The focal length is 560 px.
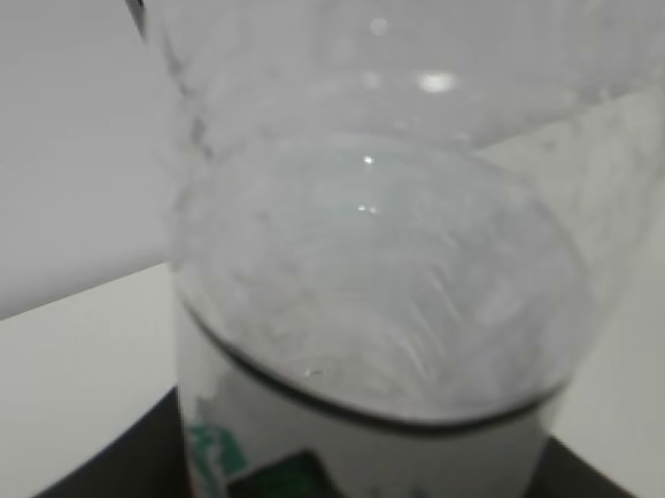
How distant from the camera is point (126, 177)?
34.3 cm

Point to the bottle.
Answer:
(377, 327)

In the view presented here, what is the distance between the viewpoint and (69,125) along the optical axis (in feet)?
1.037

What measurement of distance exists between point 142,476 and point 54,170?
29.8 cm

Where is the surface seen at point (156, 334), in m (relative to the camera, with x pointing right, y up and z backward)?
(-0.099, -0.048, -0.322)

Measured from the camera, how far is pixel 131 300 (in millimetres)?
352

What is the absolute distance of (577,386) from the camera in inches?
9.22

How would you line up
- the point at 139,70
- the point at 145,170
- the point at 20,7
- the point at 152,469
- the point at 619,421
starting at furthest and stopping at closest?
the point at 145,170 > the point at 139,70 > the point at 20,7 > the point at 619,421 > the point at 152,469

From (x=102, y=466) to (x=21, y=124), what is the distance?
286 mm

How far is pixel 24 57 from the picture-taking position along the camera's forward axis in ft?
0.950

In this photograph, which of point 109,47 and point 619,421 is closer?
point 619,421

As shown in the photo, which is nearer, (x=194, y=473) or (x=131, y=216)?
(x=194, y=473)

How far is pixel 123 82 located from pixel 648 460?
30.1cm

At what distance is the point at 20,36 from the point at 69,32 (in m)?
0.023

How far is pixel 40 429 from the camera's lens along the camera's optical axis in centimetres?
28.7

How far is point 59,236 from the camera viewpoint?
357mm

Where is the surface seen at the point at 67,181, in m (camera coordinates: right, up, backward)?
(-0.157, 0.040, -0.336)

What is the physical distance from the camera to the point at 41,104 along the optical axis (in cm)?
30.6
